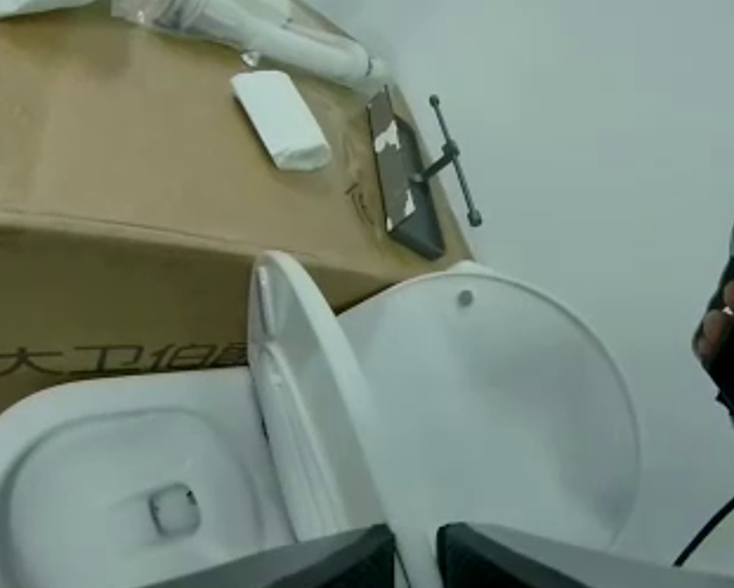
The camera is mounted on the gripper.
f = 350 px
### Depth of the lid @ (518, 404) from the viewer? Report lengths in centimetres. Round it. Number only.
29

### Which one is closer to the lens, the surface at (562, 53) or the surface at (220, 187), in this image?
surface at (220, 187)

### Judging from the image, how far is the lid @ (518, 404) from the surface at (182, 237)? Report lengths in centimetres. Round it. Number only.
29

